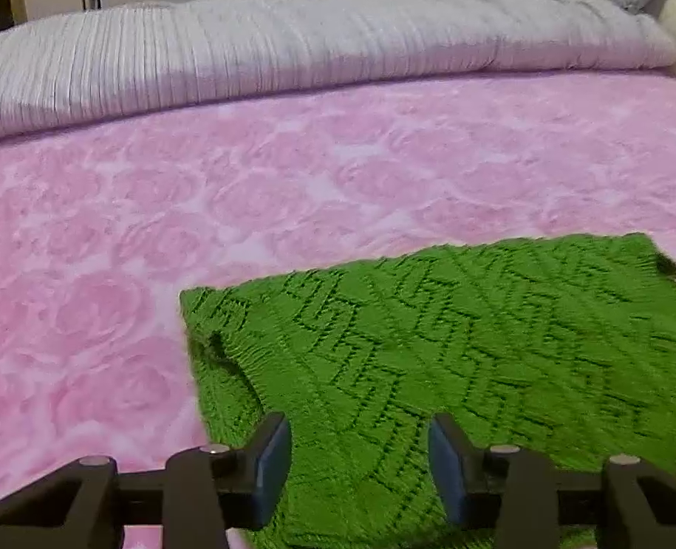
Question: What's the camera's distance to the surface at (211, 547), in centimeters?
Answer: Around 6.8cm.

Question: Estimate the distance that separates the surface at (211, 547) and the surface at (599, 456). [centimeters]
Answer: Somewhere around 27.0cm.

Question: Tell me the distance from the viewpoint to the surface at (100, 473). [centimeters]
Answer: The surface at (100, 473) sits about 8.8cm away.

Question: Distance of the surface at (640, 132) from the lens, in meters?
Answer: Somewhere near 0.821m.

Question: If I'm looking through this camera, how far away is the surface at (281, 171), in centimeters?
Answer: Around 68.7cm.

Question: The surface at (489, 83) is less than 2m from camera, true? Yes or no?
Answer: Yes

